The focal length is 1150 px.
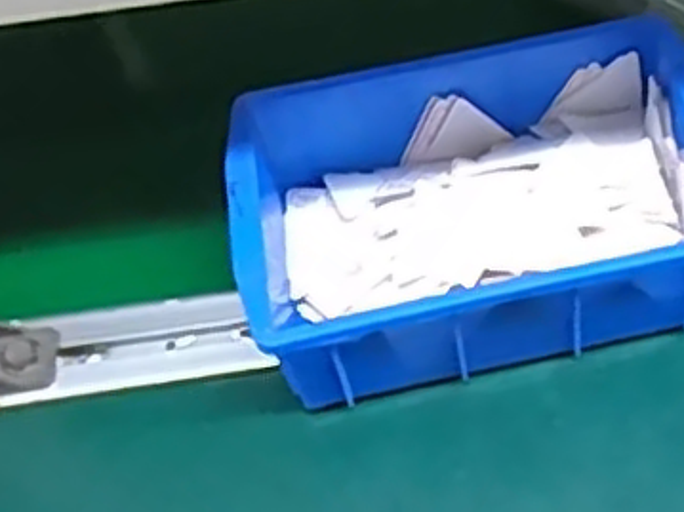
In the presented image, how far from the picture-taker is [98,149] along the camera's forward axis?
0.739 m

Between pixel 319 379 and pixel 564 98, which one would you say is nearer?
pixel 319 379

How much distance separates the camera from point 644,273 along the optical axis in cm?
43.8

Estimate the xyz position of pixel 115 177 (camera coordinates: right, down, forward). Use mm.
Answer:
(-140, -50, 745)

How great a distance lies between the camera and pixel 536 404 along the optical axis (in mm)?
467

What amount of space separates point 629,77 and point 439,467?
0.196m

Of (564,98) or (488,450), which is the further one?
(564,98)

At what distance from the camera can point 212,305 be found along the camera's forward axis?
1.733ft

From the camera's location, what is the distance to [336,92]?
1.690 ft

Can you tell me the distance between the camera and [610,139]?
20.53 inches

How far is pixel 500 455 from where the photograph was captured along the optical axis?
1.501ft

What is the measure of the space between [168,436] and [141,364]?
0.043 metres

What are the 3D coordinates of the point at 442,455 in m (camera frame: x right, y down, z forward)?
(0.040, 0.079, 0.460)

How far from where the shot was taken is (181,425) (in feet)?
1.618

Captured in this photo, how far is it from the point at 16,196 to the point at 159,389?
265 mm

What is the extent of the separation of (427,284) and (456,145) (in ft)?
0.324

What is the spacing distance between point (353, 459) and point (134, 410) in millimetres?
99

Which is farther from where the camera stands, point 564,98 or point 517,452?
point 564,98

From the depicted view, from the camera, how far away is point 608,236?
473 mm

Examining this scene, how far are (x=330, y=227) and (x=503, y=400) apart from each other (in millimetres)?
110

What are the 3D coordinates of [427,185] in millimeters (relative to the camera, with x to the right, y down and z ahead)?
(38, -31, 511)
